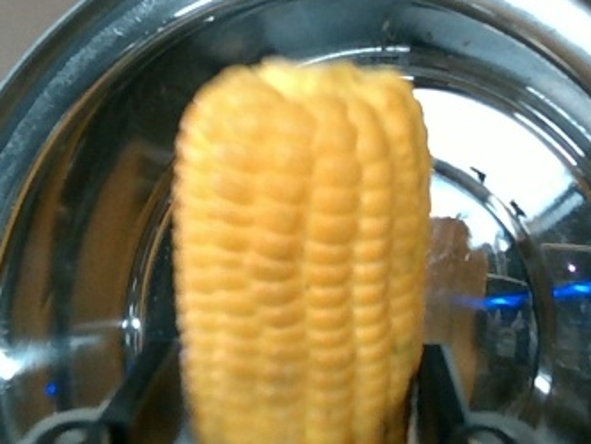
sideways and vertical correction to aim the gripper at the corn at pixel (302, 162), in inches? Roughly is fine. Just the number. Positive means right and down. Answer: (0, -2)
What is the distance between the camera and the corn at pixel (302, 162), in inches? Roughly is fine. Just the number. Answer: 5
